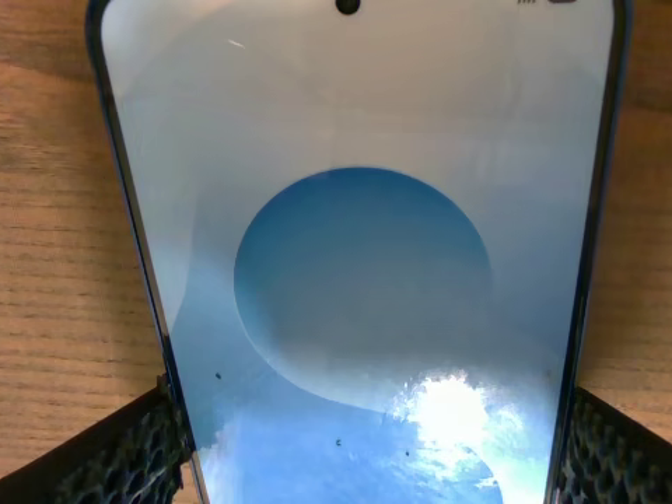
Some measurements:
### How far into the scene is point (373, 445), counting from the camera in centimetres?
8.8 centimeters

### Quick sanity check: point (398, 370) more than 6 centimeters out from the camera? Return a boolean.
True

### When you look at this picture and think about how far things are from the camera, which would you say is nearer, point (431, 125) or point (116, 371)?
Point (431, 125)

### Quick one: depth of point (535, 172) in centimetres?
6.7 centimeters

